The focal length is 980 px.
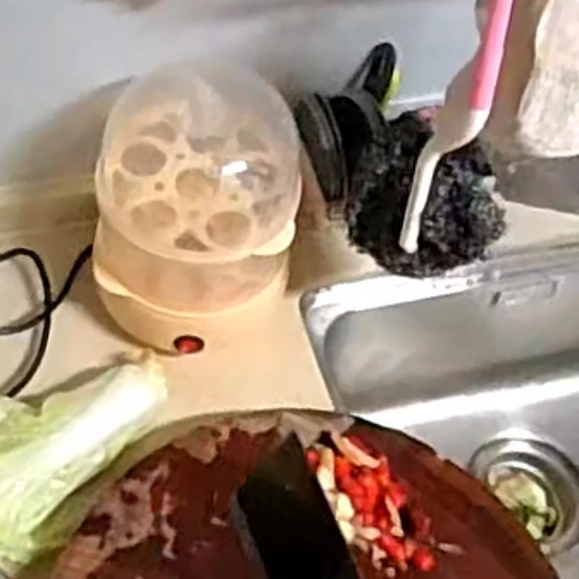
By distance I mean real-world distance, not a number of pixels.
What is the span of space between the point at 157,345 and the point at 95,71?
22.7cm

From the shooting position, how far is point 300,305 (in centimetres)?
78.5

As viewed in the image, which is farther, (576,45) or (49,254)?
(49,254)

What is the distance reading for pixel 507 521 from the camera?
655 millimetres

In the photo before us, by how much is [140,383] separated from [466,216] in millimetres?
249

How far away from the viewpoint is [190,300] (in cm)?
70.1

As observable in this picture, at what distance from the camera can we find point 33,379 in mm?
701

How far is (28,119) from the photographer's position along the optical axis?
0.748m

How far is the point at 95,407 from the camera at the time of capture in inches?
25.80

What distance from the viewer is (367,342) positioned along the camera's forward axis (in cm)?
90.0

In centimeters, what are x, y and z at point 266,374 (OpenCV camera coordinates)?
(-1.8, 6.2, 72.9)

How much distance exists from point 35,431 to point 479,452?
0.447 m

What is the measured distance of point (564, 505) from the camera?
0.954 meters

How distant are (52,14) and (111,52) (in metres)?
0.056

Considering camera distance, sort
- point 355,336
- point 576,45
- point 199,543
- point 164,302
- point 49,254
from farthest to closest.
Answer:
point 355,336, point 49,254, point 164,302, point 199,543, point 576,45

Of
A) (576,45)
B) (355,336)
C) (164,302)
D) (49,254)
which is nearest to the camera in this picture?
(576,45)

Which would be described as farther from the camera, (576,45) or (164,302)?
(164,302)

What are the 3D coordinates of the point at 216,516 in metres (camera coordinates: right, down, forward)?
(-0.047, 0.141, 0.628)

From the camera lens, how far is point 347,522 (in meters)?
0.626

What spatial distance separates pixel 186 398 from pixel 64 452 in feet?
0.343

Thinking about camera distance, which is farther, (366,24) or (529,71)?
(366,24)

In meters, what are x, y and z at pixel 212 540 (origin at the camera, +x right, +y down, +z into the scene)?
(-0.048, 0.153, 0.618)

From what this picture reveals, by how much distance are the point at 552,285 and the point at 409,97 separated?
0.236 metres
